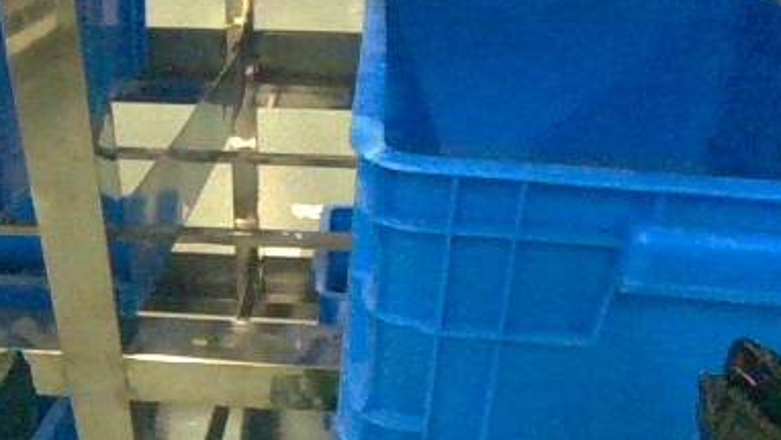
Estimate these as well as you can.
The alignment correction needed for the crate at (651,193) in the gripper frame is 12.5 centimeters to the right and 9.5 centimeters down.
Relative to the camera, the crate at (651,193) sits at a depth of 31.3 centimeters.
